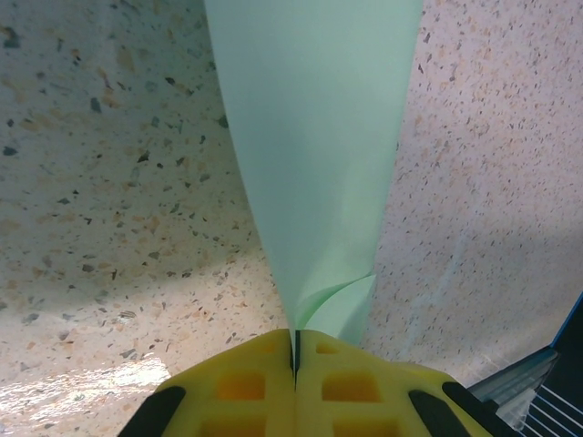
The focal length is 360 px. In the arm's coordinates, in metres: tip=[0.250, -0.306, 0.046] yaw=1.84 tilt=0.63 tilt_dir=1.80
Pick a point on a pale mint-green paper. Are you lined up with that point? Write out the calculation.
Pale mint-green paper: at (314, 72)
Where the gripper would land if lowered vertically: (234, 279)
Error right in the picture ≈ 0.032 m
Error up in the picture ≈ 0.063 m
Picture right, in the arm's axes = (cos(yaw), sin(yaw)) = (cos(1.84), sin(1.84)) = (-0.266, 0.964)
Picture up, in the arm's axes = (-sin(yaw), cos(yaw)) = (-0.964, -0.266)
Move = error right * picture right + error up * picture up = 0.032 * (-0.266, 0.964) + 0.063 * (-0.964, -0.266) = (-0.069, 0.014) m
New position = tip + move = (0.250, -0.306) + (-0.069, 0.014) = (0.181, -0.292) m
Length of the move = sqrt((-0.069)^2 + 0.014^2) = 0.070 m
Lined up (within 0.02 m)? 0.070 >= 0.02, so no
